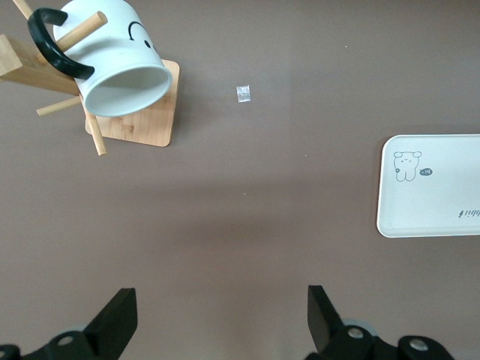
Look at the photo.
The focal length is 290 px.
* **claw tip to the cup distance:** 21.7 cm
* **claw tip to the wooden block at pixel [20, 67] distance:** 23.6 cm
